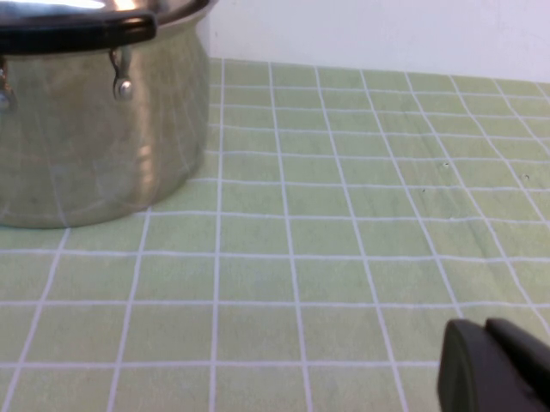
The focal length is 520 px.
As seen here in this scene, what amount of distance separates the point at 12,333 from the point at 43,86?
0.420ft

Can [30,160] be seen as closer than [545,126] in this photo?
Yes

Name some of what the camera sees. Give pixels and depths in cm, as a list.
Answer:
- pot [95, 129]: 29.4 cm

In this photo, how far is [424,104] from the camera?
1.723ft

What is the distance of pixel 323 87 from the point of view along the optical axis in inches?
20.91

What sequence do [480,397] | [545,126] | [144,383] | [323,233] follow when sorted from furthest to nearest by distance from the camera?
[545,126], [323,233], [144,383], [480,397]

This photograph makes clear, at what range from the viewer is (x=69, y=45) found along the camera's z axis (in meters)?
0.23

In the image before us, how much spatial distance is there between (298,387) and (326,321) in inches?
1.84

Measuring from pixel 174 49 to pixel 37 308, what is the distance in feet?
0.54

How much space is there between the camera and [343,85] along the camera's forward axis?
53.7cm

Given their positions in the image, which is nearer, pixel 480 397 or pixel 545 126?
pixel 480 397

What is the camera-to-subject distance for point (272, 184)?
0.40 metres

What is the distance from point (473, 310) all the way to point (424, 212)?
3.62 inches

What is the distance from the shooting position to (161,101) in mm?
319

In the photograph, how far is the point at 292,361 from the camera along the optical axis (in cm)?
28.0

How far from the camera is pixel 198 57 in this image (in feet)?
1.13

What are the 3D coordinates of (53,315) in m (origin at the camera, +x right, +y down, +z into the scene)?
(-0.119, 0.053, 0.285)

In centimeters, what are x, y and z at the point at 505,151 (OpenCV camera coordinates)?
(20.8, -5.9, 47.1)
